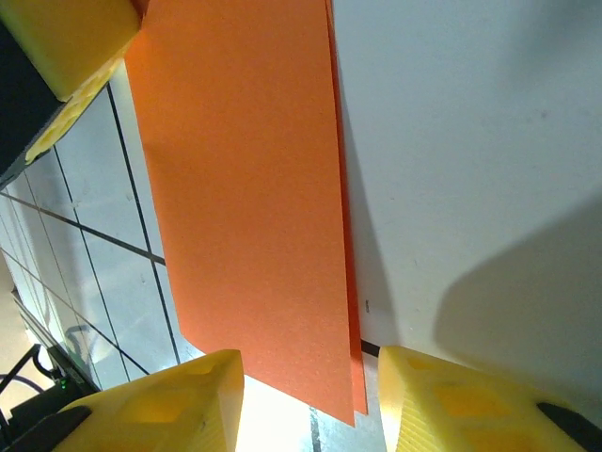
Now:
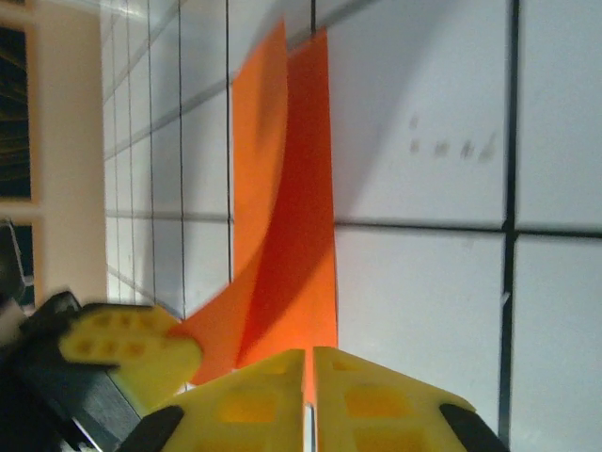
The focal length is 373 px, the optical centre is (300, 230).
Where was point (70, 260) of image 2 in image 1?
out of view
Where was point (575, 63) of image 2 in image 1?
out of view
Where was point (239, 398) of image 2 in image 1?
on the gripper
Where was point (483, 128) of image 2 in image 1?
out of view
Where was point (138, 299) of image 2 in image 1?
[20, 212]
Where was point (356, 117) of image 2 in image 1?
out of view
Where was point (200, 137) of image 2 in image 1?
out of view
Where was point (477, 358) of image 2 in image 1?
out of view
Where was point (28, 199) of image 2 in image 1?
out of view
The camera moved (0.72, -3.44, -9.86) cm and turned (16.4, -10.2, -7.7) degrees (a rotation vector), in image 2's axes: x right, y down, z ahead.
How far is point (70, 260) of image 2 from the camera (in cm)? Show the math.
Same point in image 1: out of view, so can't triangulate
Depth by eye ~ 71.1 cm
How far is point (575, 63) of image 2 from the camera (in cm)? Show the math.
Same point in image 1: out of view, so can't triangulate
Depth by eye ~ 10.3 cm
